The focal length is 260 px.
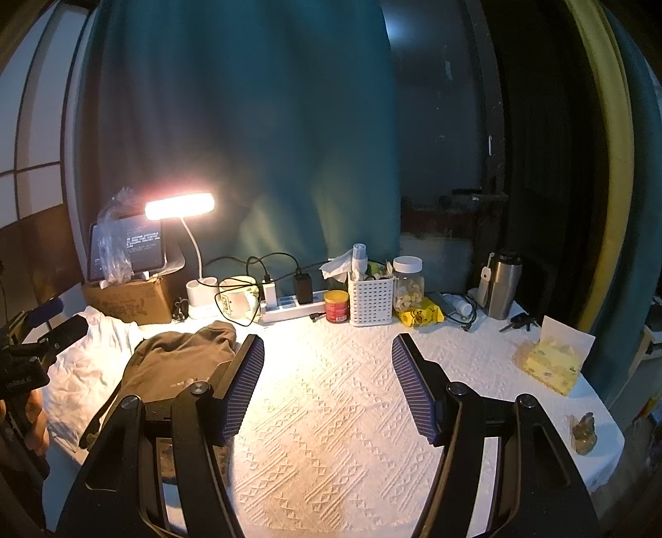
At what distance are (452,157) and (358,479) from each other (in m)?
0.73

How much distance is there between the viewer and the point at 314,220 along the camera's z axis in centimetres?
57.0

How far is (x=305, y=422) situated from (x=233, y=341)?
0.745 feet

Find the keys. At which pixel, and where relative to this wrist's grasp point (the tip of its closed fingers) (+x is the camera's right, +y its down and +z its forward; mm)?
(519,320), offset (462, 85, 355)

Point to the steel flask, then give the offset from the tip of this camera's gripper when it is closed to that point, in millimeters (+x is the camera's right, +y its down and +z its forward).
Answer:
[500, 285], offset (402, -2, 370)

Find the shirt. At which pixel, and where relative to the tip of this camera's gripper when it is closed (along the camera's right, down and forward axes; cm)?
[178, 364], offset (-29.7, 14.8, 28.8)

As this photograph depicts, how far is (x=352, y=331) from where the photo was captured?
1.814 feet

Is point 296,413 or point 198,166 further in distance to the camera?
point 198,166

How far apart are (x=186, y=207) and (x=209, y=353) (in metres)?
0.30

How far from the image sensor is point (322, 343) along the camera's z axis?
0.52 m

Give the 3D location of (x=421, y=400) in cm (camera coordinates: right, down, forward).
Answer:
(3.3, 4.6, 7.8)

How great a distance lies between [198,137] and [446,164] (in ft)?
2.07

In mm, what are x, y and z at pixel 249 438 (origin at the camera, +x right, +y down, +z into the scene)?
(-115, 246, 304)

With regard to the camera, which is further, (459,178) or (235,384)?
(459,178)

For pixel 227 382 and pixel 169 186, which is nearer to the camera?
pixel 227 382

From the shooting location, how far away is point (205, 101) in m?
0.44

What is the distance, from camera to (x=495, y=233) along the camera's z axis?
0.61 meters

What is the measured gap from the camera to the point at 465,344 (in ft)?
1.52

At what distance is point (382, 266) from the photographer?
588 millimetres

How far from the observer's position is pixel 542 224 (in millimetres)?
571
